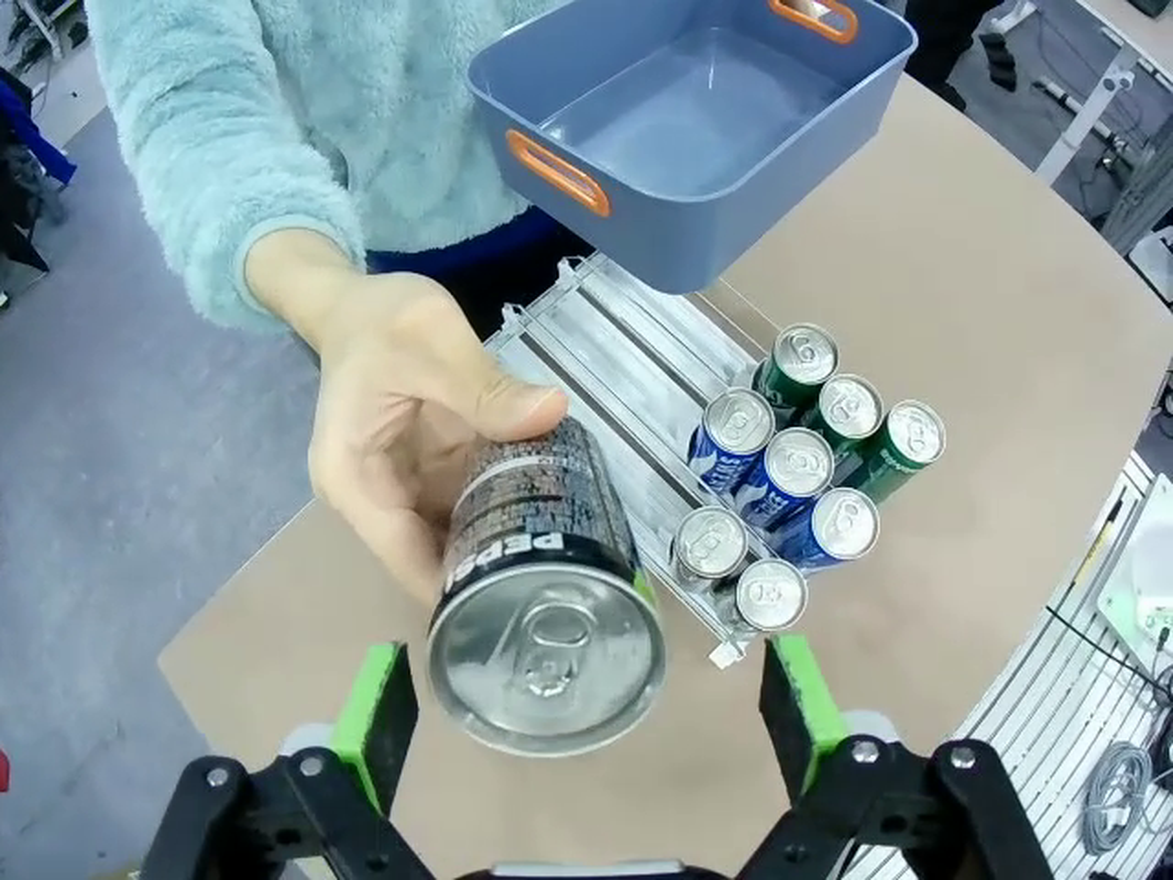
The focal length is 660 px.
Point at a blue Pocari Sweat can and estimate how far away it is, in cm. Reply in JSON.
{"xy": [735, 431], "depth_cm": 46.7}
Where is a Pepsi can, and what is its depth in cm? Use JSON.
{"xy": [836, 530], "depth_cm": 43.9}
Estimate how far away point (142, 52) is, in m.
0.306
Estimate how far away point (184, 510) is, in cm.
154.2
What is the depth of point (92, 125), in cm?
209.1
